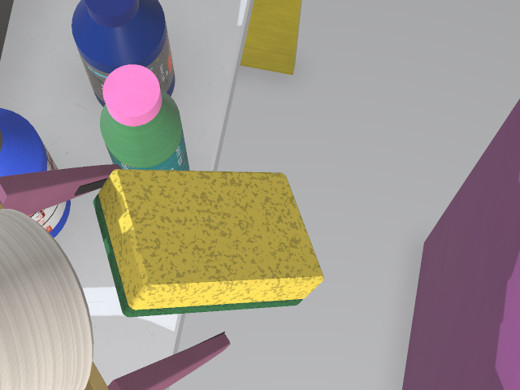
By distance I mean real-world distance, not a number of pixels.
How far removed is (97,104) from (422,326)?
0.721 metres

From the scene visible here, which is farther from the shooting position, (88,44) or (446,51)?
(446,51)

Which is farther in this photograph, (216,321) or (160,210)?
(216,321)

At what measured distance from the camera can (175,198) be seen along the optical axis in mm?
455

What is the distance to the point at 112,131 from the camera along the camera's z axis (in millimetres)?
547

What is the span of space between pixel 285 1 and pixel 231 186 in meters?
0.852

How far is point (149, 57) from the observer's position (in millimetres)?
599

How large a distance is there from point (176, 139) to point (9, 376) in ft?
0.778

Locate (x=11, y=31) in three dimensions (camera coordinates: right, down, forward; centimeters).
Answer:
(-17.2, -11.4, 69.2)

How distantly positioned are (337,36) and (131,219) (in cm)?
113.0

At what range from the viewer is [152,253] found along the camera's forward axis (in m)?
0.432

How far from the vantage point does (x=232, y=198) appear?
0.473 meters

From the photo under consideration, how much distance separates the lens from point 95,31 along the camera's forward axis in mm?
581

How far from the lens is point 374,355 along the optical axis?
1.380 m

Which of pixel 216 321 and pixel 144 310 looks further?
pixel 216 321

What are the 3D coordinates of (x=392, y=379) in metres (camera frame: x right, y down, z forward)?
(0.181, 0.253, 1.371)

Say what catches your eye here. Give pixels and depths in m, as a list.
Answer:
- sponge (204, 241): 0.450 m

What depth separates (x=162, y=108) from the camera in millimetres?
543
